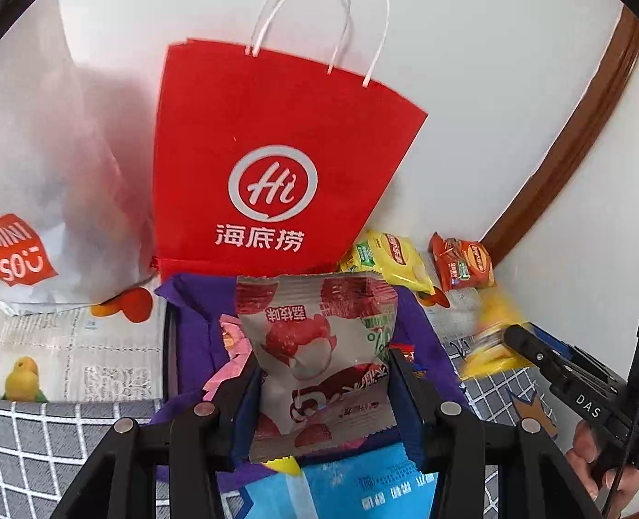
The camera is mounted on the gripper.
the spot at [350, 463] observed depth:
18.3 centimeters
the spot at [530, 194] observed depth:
50.4 centimeters
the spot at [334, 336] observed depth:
8.7 centimeters
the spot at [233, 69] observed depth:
16.7 centimeters
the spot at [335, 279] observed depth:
9.9 centimeters
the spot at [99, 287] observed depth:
23.9 centimeters
